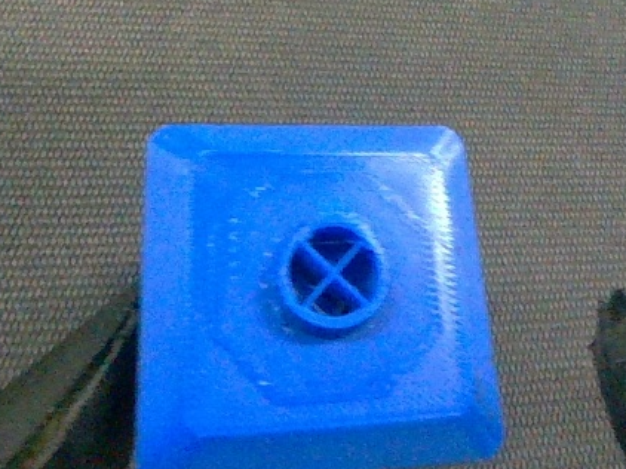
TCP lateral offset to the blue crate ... 0.9 centimeters to the left
